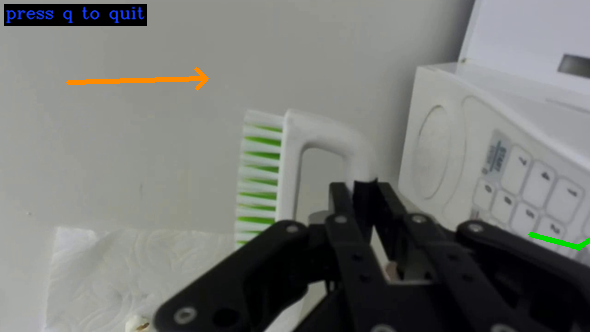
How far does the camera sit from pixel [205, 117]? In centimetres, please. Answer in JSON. {"answer_cm": 19.5}
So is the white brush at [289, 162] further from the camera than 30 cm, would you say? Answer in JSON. {"answer": false}
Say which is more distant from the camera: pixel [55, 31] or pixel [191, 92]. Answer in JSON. {"answer": "pixel [191, 92]"}
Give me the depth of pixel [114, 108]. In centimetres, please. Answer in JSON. {"answer_cm": 17.4}
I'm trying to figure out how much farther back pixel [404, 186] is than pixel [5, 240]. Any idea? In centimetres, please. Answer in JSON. {"answer_cm": 5.7}
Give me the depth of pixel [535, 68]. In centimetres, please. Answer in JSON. {"answer_cm": 17.8}
